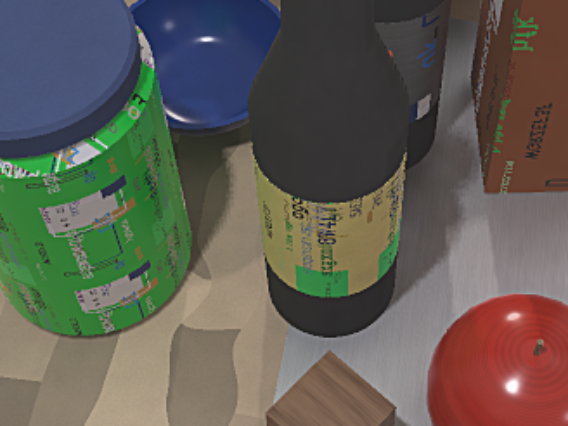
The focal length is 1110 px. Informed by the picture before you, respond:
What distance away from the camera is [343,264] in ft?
1.488

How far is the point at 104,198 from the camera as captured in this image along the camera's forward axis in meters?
0.429

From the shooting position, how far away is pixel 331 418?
451mm

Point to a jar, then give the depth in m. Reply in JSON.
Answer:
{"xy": [52, 144], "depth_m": 0.397}

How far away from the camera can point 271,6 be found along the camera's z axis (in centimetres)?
57.9

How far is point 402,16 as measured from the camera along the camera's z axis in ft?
1.498

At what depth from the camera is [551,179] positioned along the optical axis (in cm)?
53.7

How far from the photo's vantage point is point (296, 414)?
0.453 meters

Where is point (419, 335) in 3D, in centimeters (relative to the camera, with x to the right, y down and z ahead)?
(6.3, 5.6, 51.0)

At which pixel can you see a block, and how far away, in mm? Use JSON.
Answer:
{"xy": [331, 425], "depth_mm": 450}

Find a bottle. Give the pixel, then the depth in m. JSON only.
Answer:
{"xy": [328, 122], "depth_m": 0.382}

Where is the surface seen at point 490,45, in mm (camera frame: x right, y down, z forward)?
(97, -79, 513)

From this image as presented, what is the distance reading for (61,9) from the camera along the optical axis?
1.372 feet
